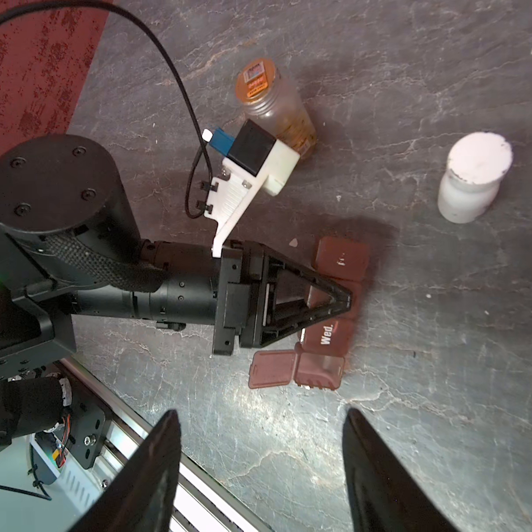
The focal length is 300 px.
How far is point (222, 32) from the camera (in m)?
0.413
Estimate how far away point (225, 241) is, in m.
0.208
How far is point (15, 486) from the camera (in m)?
0.424
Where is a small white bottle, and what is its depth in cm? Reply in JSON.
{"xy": [482, 154], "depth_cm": 17.8}
